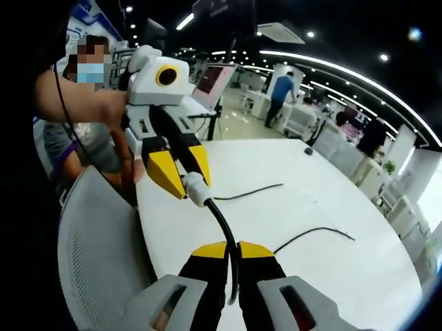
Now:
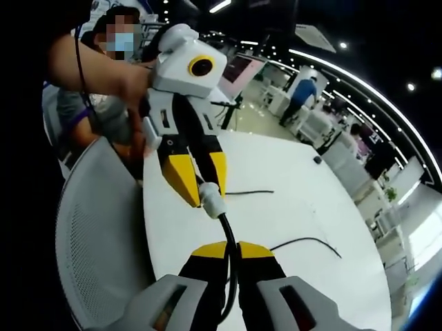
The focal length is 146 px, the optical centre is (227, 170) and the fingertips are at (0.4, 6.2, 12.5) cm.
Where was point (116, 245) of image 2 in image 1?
[121, 268]
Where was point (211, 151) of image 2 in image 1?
[190, 145]
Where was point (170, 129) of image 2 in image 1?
[149, 133]
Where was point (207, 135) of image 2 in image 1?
[184, 133]
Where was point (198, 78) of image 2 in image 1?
[167, 86]
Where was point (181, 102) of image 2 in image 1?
[157, 111]
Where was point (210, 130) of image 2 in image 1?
[187, 129]
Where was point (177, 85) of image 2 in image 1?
[150, 97]
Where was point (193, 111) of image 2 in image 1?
[168, 117]
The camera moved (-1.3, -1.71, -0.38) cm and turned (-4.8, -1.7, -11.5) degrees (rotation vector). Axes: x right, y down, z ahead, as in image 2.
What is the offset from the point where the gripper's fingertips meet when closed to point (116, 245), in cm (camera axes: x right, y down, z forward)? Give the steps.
In image 1: (121, 268)
Lens distortion: too large to triangulate
Depth by eye: about 20.3 cm
Right of the camera: about -22.7 cm
Down from the camera: about 15.3 cm
From the fingertips = (right, down, depth) - fingertips = (-22.7, 15.3, 20.3) - (0.4, 6.2, 12.5) = (-23.1, 9.1, 7.8) cm
If I closed now, would that point be between the fingertips? no
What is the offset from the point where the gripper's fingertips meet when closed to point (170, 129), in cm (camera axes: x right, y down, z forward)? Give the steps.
In image 1: (149, 133)
Lens distortion: too large to triangulate
Depth by eye: about 13.1 cm
Right of the camera: about -5.5 cm
Down from the camera: about -4.0 cm
From the fingertips = (right, down, depth) - fingertips = (-5.5, -4.0, 13.1) - (0.4, 6.2, 12.5) = (-5.9, -10.2, 0.6) cm
If I closed now, would that point be between the fingertips? no
